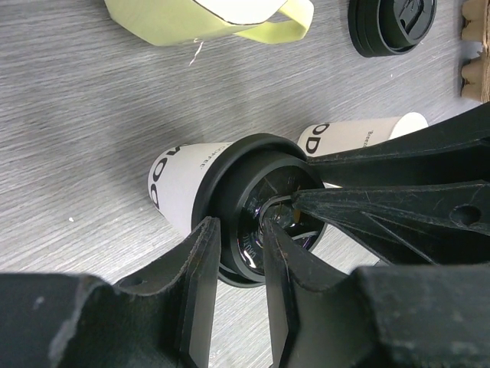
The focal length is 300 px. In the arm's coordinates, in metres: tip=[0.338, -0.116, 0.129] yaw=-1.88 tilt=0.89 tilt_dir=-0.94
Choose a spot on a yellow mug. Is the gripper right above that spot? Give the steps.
Yellow mug: pixel (162, 22)
Spot straight below the gripper: (238, 222)
Gap right in the image ~ -0.017 m
Gap up in the image ~ 0.100 m
Image right, in the arm's axes = (cos(yaw), sin(yaw)) = (cos(-1.88), sin(-1.88)) = (-0.304, -0.953)
Image up, in the arm's axes = (-sin(yaw), cos(yaw)) = (0.953, -0.304)
Move = gap right * image right + gap up * image up = -0.017 * (-0.304, -0.953) + 0.100 * (0.953, -0.304) = (0.100, -0.014) m
New position = tip + move = (0.338, -0.116) + (0.100, -0.014) = (0.438, -0.130) m
Distance to move = sqrt(0.100**2 + (-0.014)**2) = 0.101 m
Lined up (within 0.02 m)? 0.101 >= 0.02, so no
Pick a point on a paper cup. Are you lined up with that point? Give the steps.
Paper cup: pixel (329, 138)
Spot straight below the gripper: (238, 222)
Gap right in the image ~ 0.164 m
Gap up in the image ~ 0.035 m
Image right, in the arm's axes = (cos(yaw), sin(yaw)) = (cos(-1.88), sin(-1.88)) = (-0.304, -0.953)
Image up, in the arm's axes = (-sin(yaw), cos(yaw)) = (0.953, -0.304)
Move = gap right * image right + gap up * image up = 0.164 * (-0.304, -0.953) + 0.035 * (0.953, -0.304) = (-0.017, -0.167) m
New position = tip + move = (0.338, -0.116) + (-0.017, -0.167) = (0.321, -0.283) m
Distance to move = sqrt((-0.017)**2 + (-0.167)**2) = 0.168 m
Lined up (within 0.02 m)? 0.168 >= 0.02, so no
